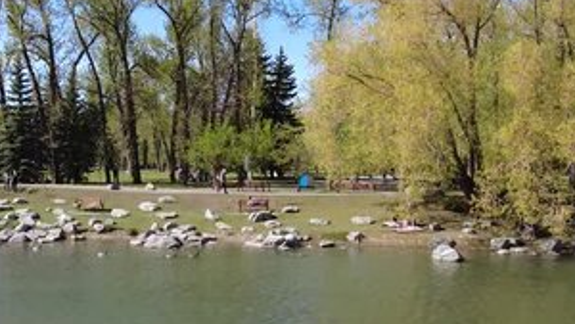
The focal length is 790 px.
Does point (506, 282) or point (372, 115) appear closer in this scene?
point (506, 282)

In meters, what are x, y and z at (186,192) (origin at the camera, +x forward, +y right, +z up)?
(42.90, -5.53, -1.68)

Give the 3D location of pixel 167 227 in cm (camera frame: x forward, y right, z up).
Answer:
(3587, -551, -299)

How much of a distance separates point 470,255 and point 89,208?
63.9 feet

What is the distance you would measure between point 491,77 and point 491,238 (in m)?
7.16

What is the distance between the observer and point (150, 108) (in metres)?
68.3

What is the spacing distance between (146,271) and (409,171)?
43.8ft

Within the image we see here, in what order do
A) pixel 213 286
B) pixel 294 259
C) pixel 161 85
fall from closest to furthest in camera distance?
pixel 213 286 < pixel 294 259 < pixel 161 85

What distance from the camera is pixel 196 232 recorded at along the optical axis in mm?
34477

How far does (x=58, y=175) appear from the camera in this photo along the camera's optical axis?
56.6m

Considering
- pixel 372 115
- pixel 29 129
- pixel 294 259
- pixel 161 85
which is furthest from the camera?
pixel 161 85

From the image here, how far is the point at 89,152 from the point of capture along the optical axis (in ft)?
194

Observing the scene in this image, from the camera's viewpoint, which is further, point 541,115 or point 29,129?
point 29,129

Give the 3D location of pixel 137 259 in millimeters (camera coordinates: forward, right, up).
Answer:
(29094, -5629, -3653)

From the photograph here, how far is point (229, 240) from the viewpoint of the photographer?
3406 cm

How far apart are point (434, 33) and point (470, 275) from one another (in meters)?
12.6

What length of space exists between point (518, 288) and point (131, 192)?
987 inches

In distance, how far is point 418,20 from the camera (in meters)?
33.8

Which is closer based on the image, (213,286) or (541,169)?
(213,286)

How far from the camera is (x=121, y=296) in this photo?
22018mm

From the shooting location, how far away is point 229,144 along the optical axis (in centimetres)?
5358

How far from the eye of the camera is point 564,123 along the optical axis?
3200 centimetres

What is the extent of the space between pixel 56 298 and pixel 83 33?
130 feet
